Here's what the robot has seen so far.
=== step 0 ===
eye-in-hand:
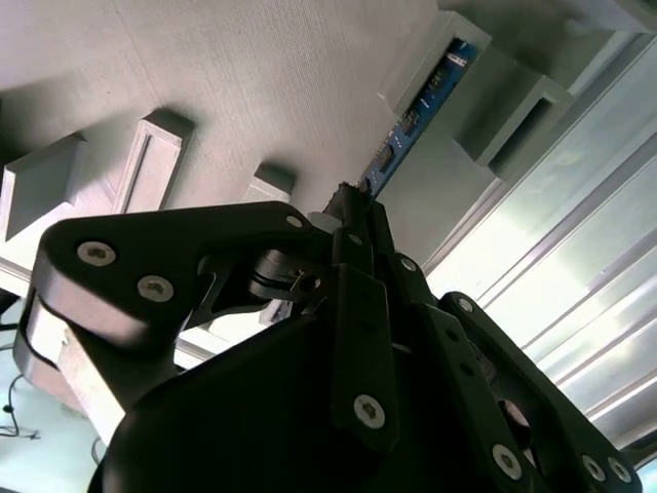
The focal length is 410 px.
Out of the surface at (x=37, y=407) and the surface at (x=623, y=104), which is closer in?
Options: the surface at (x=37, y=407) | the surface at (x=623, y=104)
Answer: the surface at (x=623, y=104)
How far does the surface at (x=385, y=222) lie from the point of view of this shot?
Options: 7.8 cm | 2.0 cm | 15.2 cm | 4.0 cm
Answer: 15.2 cm
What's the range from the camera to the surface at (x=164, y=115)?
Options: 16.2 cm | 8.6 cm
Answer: 16.2 cm
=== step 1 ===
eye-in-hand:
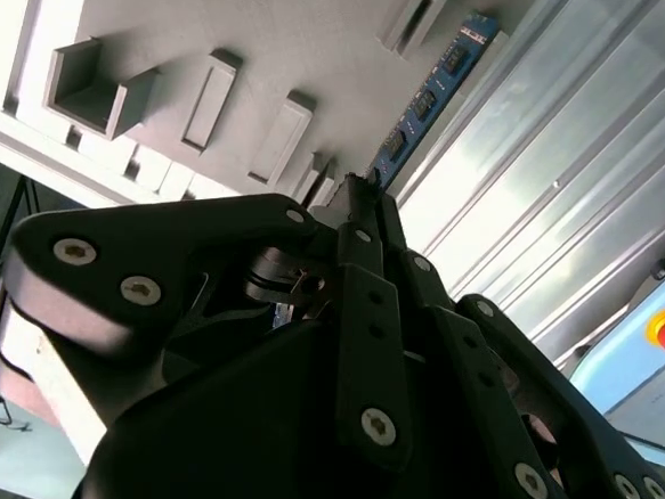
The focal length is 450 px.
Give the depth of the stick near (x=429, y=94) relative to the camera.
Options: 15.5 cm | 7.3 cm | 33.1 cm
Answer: 15.5 cm
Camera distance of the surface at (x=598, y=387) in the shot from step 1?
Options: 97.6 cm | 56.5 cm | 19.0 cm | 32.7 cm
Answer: 32.7 cm
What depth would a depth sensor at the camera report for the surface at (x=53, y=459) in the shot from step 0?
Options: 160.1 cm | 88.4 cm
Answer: 160.1 cm
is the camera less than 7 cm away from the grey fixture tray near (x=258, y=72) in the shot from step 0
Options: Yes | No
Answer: No
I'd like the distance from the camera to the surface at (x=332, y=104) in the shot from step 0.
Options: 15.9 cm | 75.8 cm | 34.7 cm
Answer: 15.9 cm
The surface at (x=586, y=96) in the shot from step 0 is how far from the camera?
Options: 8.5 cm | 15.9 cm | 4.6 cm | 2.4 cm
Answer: 15.9 cm
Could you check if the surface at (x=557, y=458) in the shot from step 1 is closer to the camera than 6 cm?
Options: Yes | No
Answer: No
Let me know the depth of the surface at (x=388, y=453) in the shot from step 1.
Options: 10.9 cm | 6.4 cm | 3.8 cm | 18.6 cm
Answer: 6.4 cm
